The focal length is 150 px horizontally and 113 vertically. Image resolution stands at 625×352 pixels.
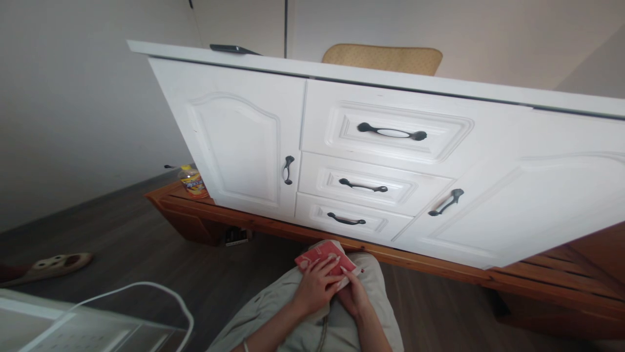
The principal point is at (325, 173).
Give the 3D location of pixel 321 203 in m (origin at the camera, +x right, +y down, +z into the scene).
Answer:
(-0.014, 0.143, 0.545)

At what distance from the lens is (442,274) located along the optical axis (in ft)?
2.11

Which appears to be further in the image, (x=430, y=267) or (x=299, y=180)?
(x=430, y=267)

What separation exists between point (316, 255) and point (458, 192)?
1.593ft

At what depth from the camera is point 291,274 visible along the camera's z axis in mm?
467

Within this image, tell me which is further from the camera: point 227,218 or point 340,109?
point 227,218

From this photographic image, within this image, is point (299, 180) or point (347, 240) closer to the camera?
point (299, 180)

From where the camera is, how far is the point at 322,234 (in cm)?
66.3

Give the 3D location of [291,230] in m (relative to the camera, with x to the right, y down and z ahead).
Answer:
(-0.148, 0.329, 0.657)

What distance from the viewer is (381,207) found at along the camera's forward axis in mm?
489

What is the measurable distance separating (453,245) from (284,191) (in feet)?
2.17

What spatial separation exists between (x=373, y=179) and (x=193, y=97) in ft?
1.81

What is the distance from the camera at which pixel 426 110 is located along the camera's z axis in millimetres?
276

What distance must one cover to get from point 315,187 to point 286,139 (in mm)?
217

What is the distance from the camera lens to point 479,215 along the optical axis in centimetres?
43.6

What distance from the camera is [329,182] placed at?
469 mm

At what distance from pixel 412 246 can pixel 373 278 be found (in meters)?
0.23

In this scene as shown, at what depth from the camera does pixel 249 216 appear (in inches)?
27.93

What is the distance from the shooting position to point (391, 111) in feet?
0.96

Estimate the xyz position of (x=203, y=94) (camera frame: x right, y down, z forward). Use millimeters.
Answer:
(-303, -260, 375)

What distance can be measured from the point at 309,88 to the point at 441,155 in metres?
0.34

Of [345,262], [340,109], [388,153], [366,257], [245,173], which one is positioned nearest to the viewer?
[340,109]

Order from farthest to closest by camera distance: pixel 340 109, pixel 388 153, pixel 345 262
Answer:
pixel 345 262, pixel 388 153, pixel 340 109
